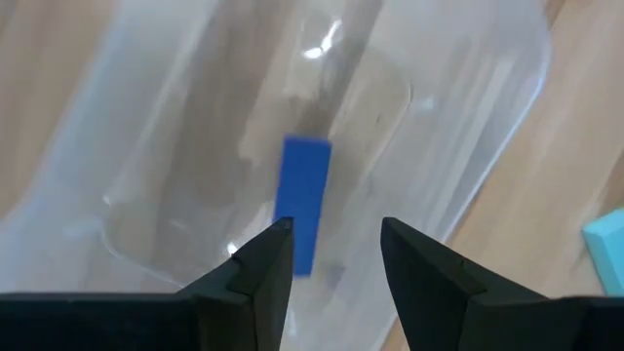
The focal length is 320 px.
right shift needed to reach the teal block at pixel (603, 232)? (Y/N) Y
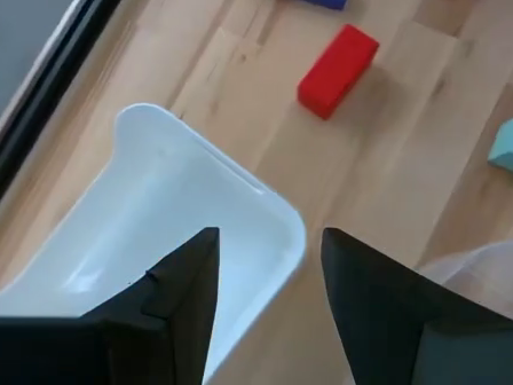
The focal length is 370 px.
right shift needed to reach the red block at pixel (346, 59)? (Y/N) Y
